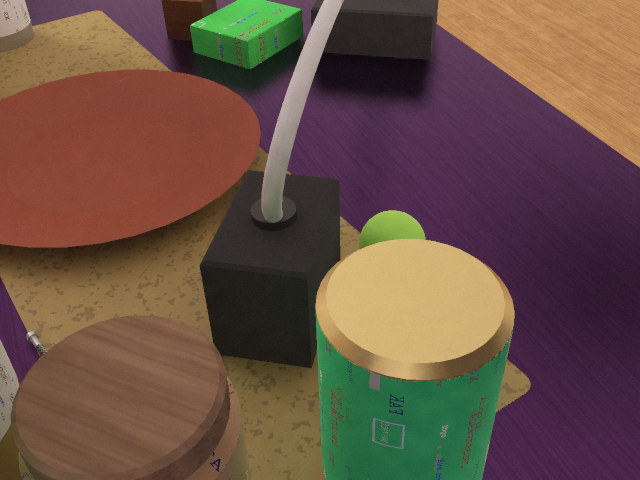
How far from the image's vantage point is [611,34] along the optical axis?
8.242 feet

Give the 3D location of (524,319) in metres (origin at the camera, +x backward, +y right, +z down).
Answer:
(-0.409, 0.116, 0.045)

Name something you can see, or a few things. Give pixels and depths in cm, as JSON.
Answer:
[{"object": "plate", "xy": [117, 154], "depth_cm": 54.6}, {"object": "can", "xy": [410, 362], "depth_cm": 24.4}]

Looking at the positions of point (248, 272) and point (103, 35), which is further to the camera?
point (103, 35)

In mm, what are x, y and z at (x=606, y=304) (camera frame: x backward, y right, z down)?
(-417, 165, 37)

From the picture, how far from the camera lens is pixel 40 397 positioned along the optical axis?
8.58 inches

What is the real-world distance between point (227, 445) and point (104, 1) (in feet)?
2.269

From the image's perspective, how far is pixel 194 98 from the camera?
0.594 meters

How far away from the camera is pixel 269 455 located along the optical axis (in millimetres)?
345

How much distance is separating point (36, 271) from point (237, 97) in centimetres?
21.8

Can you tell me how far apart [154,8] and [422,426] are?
644 millimetres

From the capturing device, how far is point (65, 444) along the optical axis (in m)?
0.205

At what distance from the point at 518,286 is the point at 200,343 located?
0.827ft

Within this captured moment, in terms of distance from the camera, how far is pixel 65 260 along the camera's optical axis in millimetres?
459

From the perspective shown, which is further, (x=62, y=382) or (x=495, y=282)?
(x=495, y=282)

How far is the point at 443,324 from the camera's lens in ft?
0.844

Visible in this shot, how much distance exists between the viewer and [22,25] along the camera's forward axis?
27.71 inches

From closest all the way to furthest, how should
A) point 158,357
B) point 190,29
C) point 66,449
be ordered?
point 66,449
point 158,357
point 190,29
